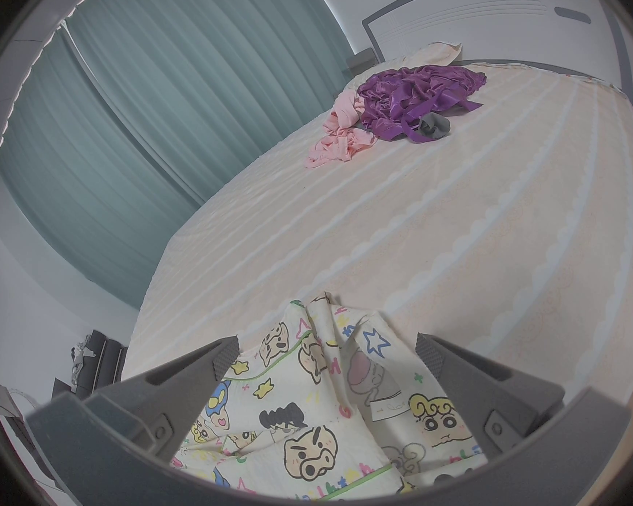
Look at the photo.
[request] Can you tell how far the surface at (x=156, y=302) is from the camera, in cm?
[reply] 53.8 centimetres
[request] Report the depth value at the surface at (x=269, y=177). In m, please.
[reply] 0.610 metres
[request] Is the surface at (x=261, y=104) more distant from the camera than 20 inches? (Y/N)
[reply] Y
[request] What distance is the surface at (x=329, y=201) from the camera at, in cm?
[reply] 32.0 centimetres
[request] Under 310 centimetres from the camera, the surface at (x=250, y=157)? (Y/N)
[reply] Y
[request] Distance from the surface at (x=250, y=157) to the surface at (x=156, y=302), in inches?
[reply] 47.8 inches
